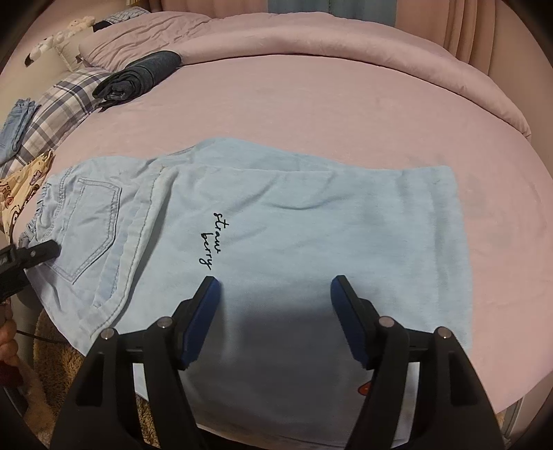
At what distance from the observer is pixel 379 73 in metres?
0.334

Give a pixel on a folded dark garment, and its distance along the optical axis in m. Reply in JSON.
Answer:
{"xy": [138, 76], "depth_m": 0.331}

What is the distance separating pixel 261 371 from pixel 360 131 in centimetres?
23.3

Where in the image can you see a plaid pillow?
(58, 100)

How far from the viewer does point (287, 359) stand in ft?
0.319

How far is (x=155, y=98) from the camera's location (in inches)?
12.77

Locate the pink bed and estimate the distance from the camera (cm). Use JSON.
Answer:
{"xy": [311, 103], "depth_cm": 24.2}

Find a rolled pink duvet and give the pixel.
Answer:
[345,45]

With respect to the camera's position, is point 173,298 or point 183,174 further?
point 183,174

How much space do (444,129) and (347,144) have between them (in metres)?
0.189

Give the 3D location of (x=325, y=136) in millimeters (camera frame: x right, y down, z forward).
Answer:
(48, -92, 198)

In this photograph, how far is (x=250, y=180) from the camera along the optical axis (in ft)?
0.507

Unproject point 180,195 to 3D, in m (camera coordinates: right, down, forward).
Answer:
(-0.075, -0.025, 0.152)

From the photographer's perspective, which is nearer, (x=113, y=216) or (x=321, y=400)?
(x=321, y=400)

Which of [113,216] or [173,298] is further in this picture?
[113,216]

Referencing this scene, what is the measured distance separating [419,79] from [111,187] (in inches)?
25.43

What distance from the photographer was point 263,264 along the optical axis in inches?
4.87

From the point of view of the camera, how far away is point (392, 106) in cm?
24.2

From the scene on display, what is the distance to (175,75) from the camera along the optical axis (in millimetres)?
407

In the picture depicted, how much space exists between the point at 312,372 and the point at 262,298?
5.0 centimetres

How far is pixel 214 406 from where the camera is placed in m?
0.082
